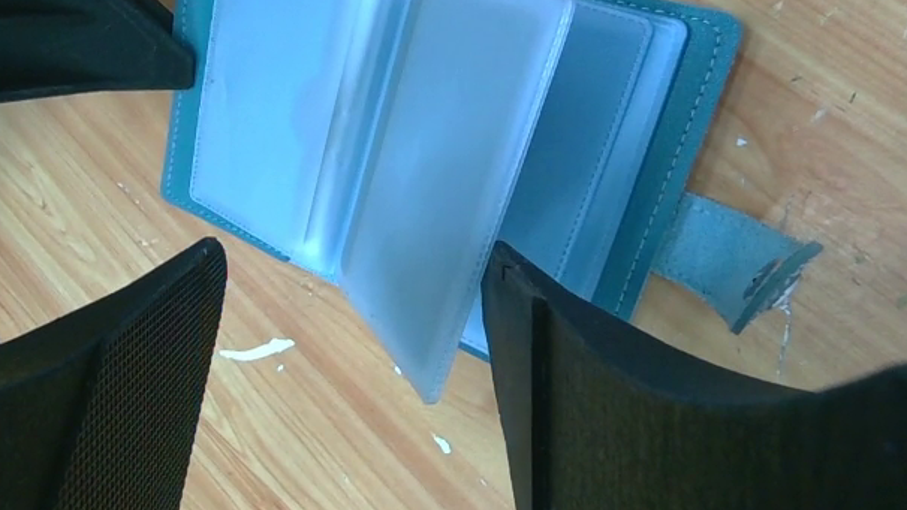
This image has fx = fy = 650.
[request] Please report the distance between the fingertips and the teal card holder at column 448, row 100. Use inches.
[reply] 1.6
